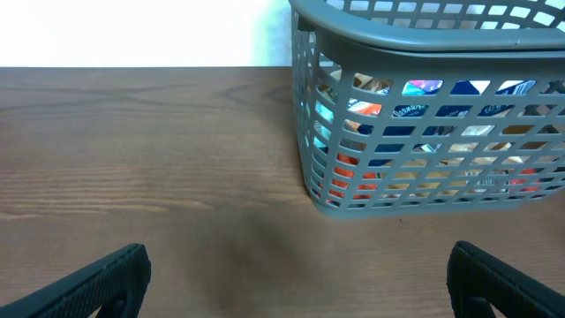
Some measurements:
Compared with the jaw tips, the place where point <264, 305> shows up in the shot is lower.
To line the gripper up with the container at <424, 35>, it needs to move 8 centimeters to the right.
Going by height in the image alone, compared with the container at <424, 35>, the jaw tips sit lower.
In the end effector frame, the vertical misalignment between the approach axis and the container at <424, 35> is 6 centimeters up.
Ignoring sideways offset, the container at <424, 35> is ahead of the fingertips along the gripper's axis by 10 centimeters.
